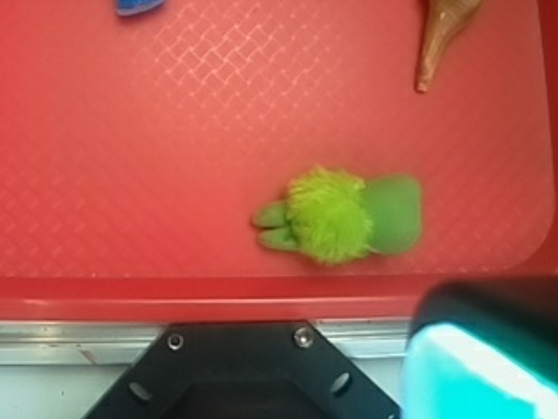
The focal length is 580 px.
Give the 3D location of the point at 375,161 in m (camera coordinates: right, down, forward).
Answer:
(0.049, -0.024, 0.300)

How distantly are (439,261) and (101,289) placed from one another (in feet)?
0.55

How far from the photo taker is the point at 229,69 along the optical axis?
28.7 centimetres

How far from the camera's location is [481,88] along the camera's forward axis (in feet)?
1.02

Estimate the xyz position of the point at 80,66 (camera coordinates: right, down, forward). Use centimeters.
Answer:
(-9.8, -7.0, 27.5)

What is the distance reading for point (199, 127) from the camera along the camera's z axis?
0.934 feet

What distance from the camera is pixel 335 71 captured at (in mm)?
296

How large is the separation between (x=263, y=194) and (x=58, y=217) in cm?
10.1

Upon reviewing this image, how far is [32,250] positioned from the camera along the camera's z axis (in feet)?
0.90

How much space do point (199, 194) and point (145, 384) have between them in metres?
0.09

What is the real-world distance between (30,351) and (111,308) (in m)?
0.05

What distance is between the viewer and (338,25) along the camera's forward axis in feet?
0.97

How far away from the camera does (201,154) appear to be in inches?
11.23

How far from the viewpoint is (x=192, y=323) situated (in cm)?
27.5

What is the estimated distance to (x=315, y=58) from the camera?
29.4cm

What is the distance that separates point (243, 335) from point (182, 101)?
11.5 centimetres

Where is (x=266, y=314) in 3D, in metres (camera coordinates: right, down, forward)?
(-0.006, 0.049, 0.281)
